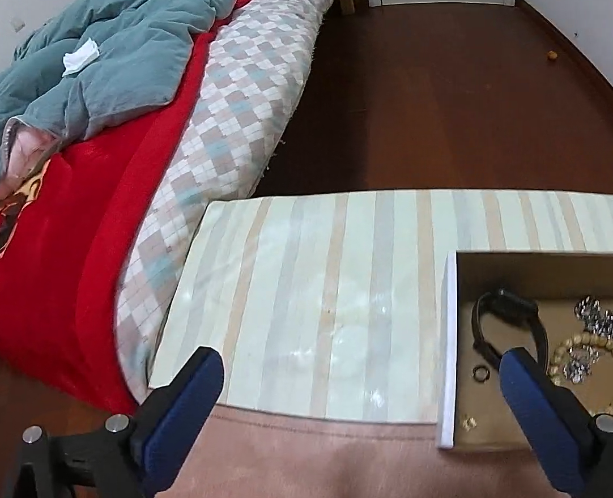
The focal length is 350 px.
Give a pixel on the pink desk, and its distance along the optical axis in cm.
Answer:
(357, 488), 20.1 cm

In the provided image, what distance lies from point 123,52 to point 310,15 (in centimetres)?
50.7

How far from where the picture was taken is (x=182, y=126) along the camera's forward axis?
442 millimetres

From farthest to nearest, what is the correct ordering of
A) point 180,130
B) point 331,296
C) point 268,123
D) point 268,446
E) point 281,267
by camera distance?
point 268,123 → point 180,130 → point 281,267 → point 331,296 → point 268,446

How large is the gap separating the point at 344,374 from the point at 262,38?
2.041 feet

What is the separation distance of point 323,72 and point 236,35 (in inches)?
33.61

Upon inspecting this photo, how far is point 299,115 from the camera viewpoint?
1203 millimetres

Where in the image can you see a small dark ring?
(481, 373)

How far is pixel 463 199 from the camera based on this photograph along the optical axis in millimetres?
305

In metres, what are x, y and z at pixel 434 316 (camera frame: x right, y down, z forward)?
(0.099, 0.054, 0.255)

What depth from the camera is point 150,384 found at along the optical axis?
286 mm

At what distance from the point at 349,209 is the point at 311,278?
0.258 feet

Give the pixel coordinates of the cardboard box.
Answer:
(446, 347)

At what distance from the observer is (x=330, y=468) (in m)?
0.213

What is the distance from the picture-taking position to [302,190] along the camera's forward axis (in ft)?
3.240

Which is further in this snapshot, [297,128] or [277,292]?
[297,128]

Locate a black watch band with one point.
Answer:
(503, 312)

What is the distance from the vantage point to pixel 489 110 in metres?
1.004

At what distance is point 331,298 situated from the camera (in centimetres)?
28.7

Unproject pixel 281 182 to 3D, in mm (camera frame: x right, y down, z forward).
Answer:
(-76, -197, 1026)

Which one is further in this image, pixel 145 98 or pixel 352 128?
pixel 352 128
